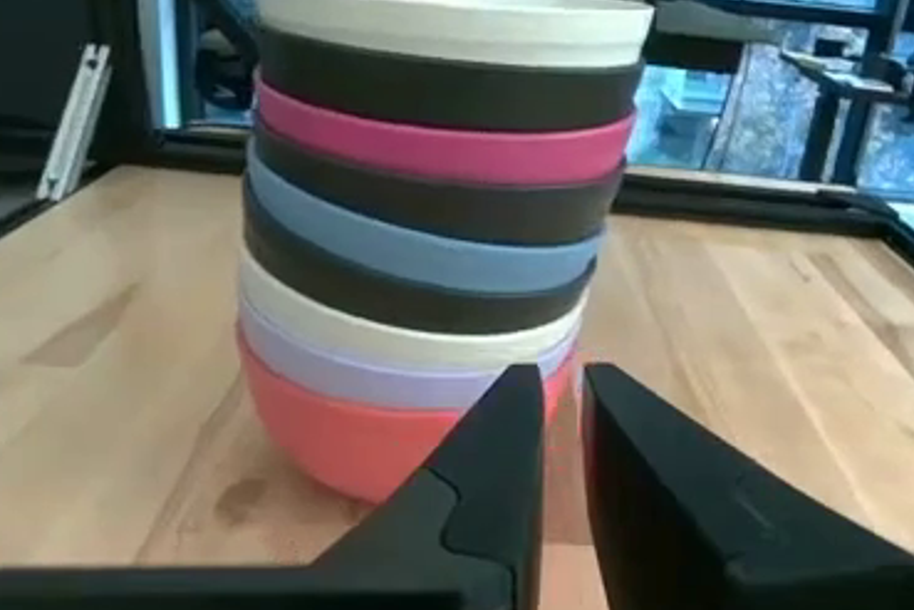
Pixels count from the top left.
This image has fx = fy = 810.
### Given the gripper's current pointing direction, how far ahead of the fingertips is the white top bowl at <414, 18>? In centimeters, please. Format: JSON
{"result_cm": 15.7}

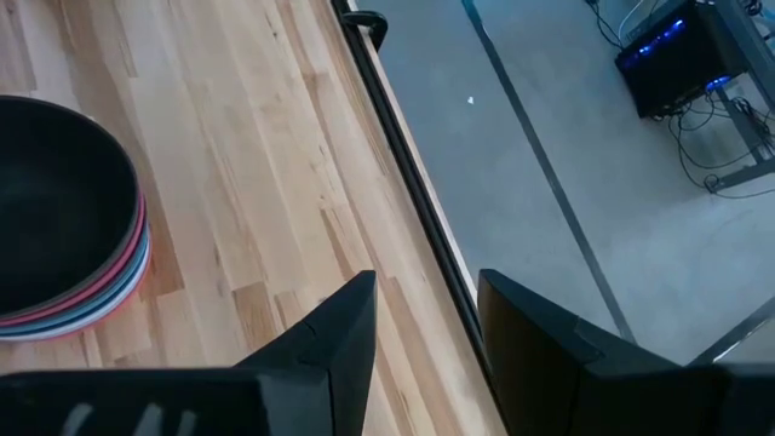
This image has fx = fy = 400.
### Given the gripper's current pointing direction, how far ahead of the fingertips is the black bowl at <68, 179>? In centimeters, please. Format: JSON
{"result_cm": 22.1}

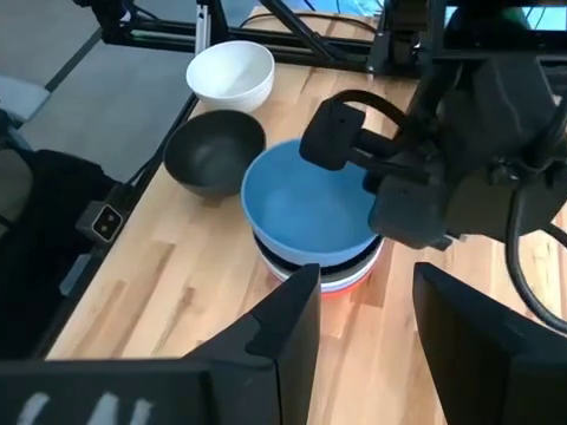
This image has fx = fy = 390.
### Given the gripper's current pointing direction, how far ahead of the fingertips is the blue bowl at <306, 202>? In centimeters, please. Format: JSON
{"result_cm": 29.7}

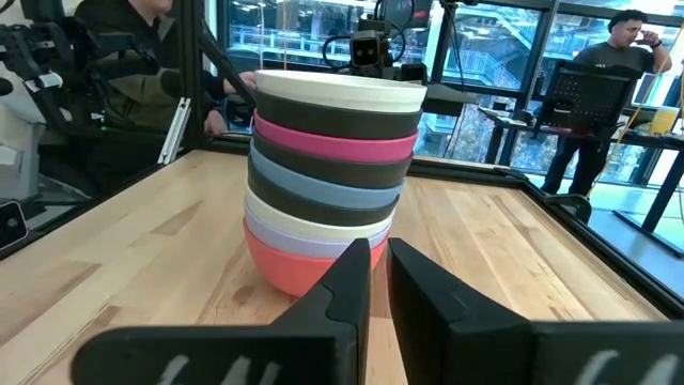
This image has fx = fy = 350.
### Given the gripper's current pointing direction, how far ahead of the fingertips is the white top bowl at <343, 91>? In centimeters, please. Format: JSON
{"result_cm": 15.5}

